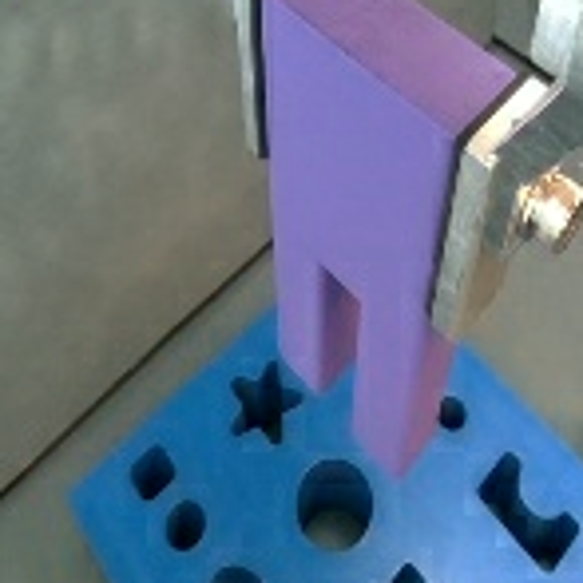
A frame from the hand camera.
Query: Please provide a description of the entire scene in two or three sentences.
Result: Metal gripper jaws hold an upright purple piece whose lower end divides into two prongs. Beneath it lies a blue board with several openings, including a star and round holes. The surrounding surface is a dull greyish brown, with a dark line running diagonally across the left side.
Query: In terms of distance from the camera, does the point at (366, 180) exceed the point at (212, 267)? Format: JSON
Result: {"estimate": false}
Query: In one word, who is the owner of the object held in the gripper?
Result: Indeterminable
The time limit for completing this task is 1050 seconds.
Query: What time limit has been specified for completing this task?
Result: 1050 seconds
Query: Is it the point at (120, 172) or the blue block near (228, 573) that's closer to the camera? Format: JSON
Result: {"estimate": "blue block near (228, 573)"}
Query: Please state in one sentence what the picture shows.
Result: A gripper holds a purple piece with a notch in its lower end above a blue board containing cut-outs of various shapes.
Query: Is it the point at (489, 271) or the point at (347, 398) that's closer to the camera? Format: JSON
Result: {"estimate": "point at (489, 271)"}
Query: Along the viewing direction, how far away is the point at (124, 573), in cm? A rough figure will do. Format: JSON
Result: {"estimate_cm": 33}
